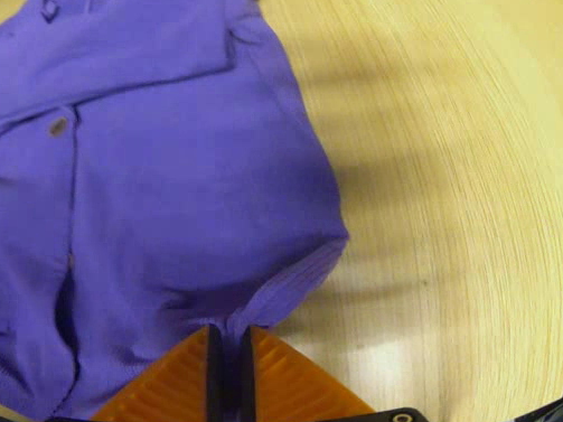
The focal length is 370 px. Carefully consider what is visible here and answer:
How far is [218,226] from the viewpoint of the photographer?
222 millimetres

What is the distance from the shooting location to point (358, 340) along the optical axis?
203 millimetres

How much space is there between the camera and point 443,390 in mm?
188

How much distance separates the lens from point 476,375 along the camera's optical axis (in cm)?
18.7

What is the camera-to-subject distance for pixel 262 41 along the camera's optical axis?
0.247m

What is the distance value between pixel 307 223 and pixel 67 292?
6.98 inches

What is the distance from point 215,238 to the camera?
0.220m

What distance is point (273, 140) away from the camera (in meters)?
0.231

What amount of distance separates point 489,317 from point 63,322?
0.957ft

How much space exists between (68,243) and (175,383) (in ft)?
0.600

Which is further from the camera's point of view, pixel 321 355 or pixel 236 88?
pixel 236 88

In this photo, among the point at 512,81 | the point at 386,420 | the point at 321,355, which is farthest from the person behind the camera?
the point at 512,81

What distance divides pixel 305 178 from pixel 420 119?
0.097 meters

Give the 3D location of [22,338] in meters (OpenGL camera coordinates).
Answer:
(-0.192, -0.119, -0.208)

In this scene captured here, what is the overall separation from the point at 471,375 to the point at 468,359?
14 millimetres

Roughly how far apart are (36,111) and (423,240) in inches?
12.87

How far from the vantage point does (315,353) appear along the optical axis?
0.671ft

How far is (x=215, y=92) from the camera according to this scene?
24.4cm

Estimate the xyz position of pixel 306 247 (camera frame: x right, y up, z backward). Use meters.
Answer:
(0.015, -0.025, -0.213)

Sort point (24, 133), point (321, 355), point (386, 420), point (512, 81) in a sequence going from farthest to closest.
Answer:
point (24, 133) > point (512, 81) > point (321, 355) > point (386, 420)

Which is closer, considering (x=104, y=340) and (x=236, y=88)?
(x=104, y=340)

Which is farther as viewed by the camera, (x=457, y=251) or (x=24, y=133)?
(x=24, y=133)

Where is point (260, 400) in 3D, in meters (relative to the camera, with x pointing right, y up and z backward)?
(-0.003, -0.061, -0.088)
